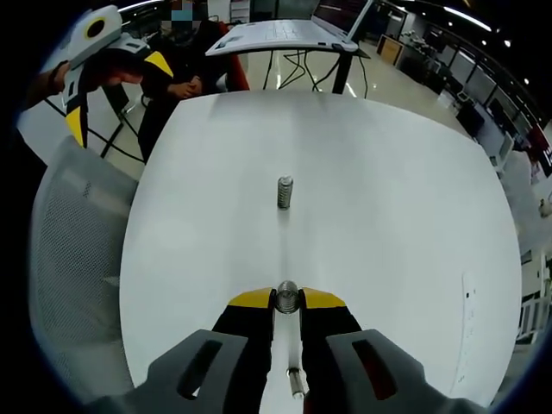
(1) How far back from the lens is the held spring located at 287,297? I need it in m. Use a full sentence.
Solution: The held spring located at 287,297 sits 0.105 m from the camera.
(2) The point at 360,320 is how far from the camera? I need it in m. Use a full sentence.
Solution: The estimated depth of the point at 360,320 from the camera is 0.176 m.
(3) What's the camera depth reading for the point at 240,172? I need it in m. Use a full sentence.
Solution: In camera coordinates, the point at 240,172 has a depth of 0.253 m.
